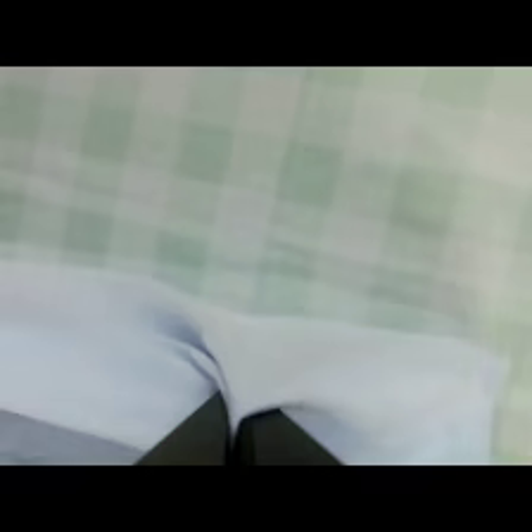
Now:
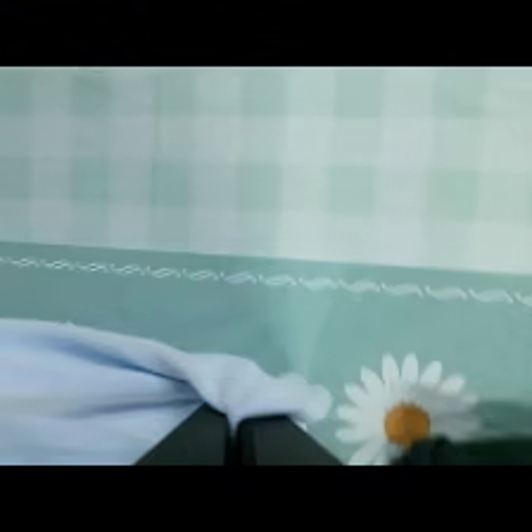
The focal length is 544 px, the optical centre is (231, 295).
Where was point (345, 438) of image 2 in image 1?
out of view
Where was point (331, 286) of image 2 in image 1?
out of view
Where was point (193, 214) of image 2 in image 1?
hidden
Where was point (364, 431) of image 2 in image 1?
out of view
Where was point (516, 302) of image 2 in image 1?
out of view
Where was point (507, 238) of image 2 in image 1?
out of view
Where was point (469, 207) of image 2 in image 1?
out of view
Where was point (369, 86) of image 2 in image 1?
out of view
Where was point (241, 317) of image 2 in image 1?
out of view
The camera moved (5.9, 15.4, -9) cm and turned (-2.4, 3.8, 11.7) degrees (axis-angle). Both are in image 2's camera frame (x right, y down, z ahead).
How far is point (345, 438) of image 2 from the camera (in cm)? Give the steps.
In image 1: out of view, so can't triangulate
Depth ≈ 49.6 cm
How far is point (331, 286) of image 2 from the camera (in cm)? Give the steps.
In image 1: out of view, so can't triangulate
Depth ≈ 47.8 cm
